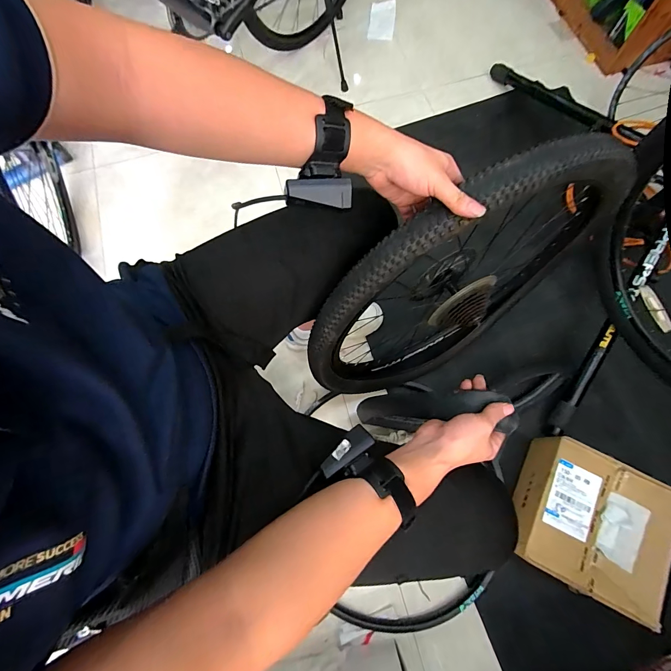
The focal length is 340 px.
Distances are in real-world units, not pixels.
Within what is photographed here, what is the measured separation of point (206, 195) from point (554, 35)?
1648mm

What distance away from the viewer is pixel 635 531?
0.698m

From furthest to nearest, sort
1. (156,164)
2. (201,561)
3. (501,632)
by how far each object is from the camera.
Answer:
(156,164), (501,632), (201,561)

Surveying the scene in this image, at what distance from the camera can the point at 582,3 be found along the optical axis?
4.638ft

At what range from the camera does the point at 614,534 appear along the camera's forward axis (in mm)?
720

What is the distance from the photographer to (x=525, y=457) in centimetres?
86.7

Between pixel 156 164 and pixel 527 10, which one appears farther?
pixel 527 10

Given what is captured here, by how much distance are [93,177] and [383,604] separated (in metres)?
1.603

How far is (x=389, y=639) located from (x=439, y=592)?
156 mm

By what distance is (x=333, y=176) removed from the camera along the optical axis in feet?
1.160

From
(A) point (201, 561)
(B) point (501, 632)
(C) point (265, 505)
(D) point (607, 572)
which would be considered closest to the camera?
(A) point (201, 561)

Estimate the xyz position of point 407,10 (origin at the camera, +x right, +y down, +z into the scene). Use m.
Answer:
(0.318, -1.439, 1.493)

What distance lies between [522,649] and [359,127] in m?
1.114

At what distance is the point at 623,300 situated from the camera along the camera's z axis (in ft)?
2.710

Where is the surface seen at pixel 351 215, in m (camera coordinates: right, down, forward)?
(0.022, -0.169, 0.476)

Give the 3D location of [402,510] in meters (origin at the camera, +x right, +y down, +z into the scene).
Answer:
(0.068, 0.176, 0.340)

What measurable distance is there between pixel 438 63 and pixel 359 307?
1.442 m

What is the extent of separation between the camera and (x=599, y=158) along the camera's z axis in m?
0.409

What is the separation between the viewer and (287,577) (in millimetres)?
270

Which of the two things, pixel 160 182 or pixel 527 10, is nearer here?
pixel 160 182

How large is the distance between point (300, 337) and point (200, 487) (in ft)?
1.884

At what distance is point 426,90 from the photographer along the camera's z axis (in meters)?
1.350

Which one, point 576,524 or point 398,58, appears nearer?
point 576,524
